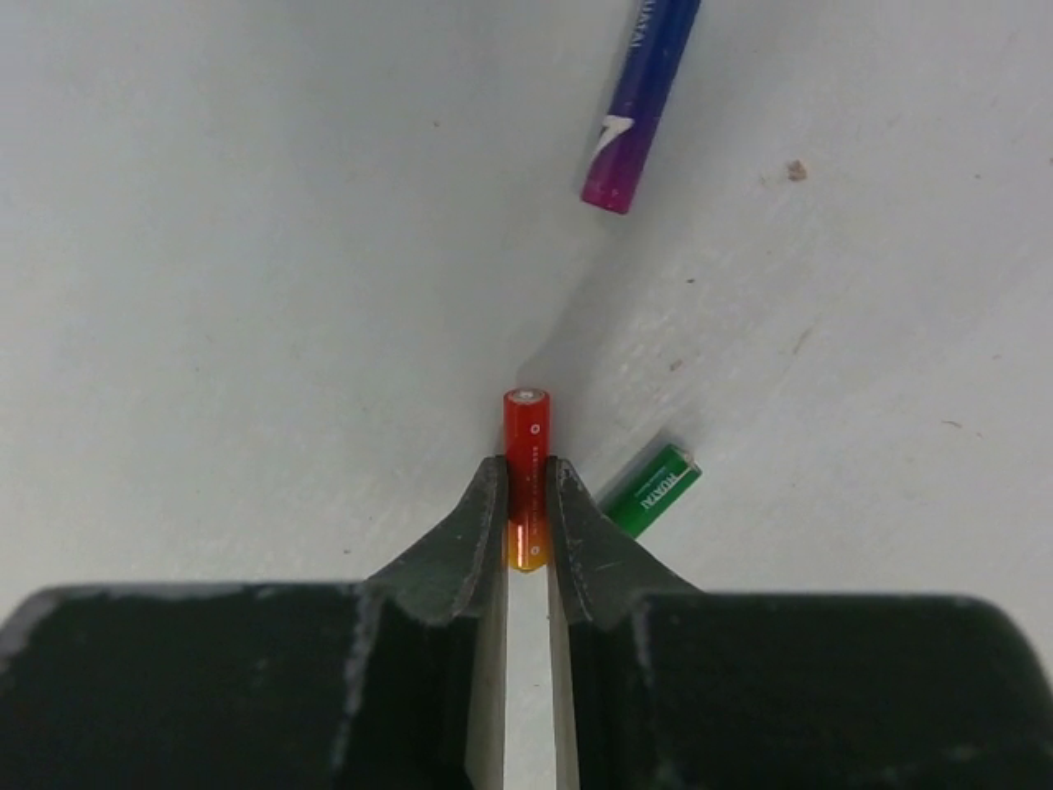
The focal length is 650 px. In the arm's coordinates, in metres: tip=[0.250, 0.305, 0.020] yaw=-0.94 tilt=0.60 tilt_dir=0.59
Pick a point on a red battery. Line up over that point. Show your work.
Red battery: pixel (528, 407)
Spot straight below the gripper: (528, 466)
Offset right in the image ~ -0.001 m
Offset up in the image ~ 0.018 m
Image right, in the arm's axes = (cos(yaw), sin(yaw)) = (cos(-0.94), sin(-0.94)) = (0.590, -0.808)
Image up, in the arm's axes = (-sin(yaw), cos(yaw)) = (0.808, 0.590)
Move = offset right * image right + offset up * image up = -0.001 * (0.590, -0.808) + 0.018 * (0.808, 0.590) = (0.014, 0.011) m
New position = tip + move = (0.250, 0.305) + (0.014, 0.011) = (0.264, 0.316) m
Distance to move = sqrt(0.014**2 + 0.011**2) = 0.018 m
Lined up already (within 0.02 m)? 0.018 < 0.02, so yes
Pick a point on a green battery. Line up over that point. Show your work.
Green battery: pixel (634, 509)
Spot straight below the gripper: (528, 466)
Offset right in the image ~ 0.024 m
Offset up in the image ~ -0.009 m
Image right, in the arm's axes = (cos(yaw), sin(yaw)) = (cos(-0.94), sin(-0.94)) = (0.590, -0.808)
Image up, in the arm's axes = (-sin(yaw), cos(yaw)) = (0.808, 0.590)
Move = offset right * image right + offset up * image up = 0.024 * (0.590, -0.808) + (-0.009) * (0.808, 0.590) = (0.007, -0.025) m
New position = tip + move = (0.250, 0.305) + (0.007, -0.025) = (0.257, 0.280) m
Distance to move = sqrt(0.007**2 + (-0.025)**2) = 0.026 m
Lined up already (within 0.02 m)? 0.026 >= 0.02, so no
